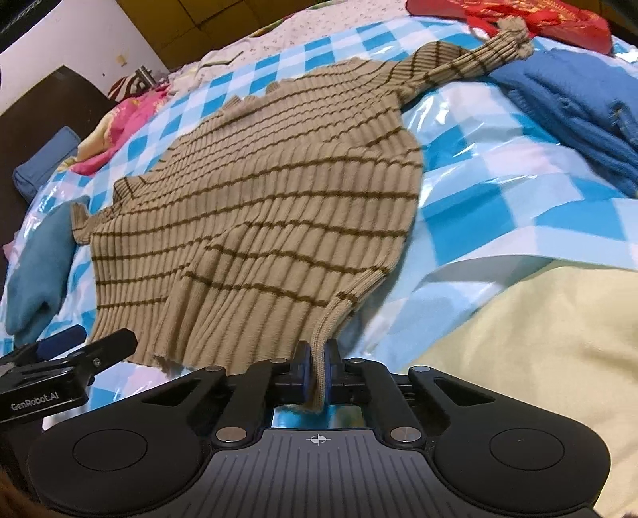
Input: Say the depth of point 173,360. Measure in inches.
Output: 7.0 inches
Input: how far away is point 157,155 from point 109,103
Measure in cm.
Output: 127.7 centimetres
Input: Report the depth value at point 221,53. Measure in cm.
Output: 68.0 centimetres
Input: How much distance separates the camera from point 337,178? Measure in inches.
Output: 7.9 inches
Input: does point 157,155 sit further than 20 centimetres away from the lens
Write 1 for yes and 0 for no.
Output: 1
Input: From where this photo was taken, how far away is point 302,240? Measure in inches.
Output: 7.4 inches
